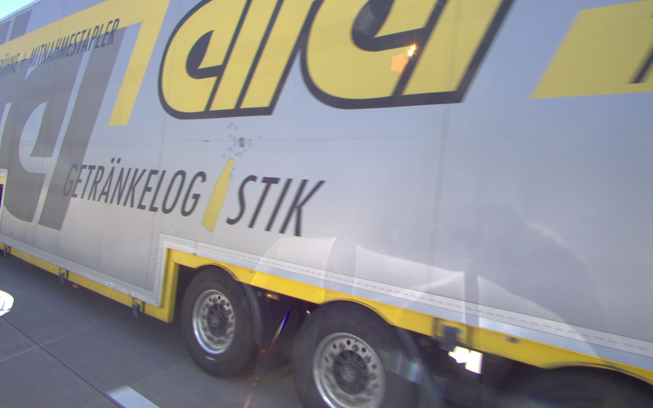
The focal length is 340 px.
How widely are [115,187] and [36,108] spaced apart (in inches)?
97.0

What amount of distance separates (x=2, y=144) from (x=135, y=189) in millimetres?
3878

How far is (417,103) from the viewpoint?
1.98 m

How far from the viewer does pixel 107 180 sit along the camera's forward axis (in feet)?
12.1

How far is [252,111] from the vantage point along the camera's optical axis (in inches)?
103

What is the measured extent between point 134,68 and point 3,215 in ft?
11.8

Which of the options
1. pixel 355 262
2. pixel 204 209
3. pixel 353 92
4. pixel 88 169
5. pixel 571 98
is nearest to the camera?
pixel 571 98

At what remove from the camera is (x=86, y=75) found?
4.11 m

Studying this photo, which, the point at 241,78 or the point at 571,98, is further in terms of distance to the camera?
the point at 241,78

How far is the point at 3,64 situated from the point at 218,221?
19.2 ft

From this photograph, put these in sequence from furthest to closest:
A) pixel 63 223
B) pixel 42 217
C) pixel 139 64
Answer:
1. pixel 42 217
2. pixel 63 223
3. pixel 139 64

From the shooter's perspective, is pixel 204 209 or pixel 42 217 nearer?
pixel 204 209

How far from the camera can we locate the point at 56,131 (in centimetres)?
437

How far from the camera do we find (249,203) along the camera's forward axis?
2.64 m

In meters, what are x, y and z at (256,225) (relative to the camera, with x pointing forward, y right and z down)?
(2.60, -0.55, 0.09)

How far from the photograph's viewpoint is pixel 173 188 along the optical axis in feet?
10.3

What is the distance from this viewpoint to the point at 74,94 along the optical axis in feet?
13.9

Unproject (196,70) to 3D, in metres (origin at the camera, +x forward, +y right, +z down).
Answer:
(3.05, -1.19, -1.25)

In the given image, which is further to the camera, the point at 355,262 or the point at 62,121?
the point at 62,121

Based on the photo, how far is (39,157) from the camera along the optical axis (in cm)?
464

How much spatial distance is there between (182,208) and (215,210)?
1.53 ft

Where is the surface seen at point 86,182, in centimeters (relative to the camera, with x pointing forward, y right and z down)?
(393, -282, -34)

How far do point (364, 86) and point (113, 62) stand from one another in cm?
322
